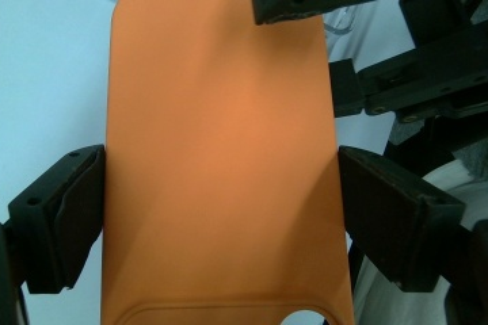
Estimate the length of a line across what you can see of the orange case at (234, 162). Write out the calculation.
Actual size ~ 6.8 cm
Edge pixels: (107, 162), (336, 162)
Apparent size = 336 - 107 = 229 px
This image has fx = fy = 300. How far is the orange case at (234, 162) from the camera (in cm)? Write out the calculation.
Distance = focal length * actual size / apparent size = 300 * 6.8 / 229 = 8.9 cm
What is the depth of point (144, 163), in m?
0.086
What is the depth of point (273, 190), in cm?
8.5
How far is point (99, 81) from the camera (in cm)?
23.3
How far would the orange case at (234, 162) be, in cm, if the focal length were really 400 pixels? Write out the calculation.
Distance = focal length * actual size / apparent size = 400 * 6.8 / 229 = 11.9 cm
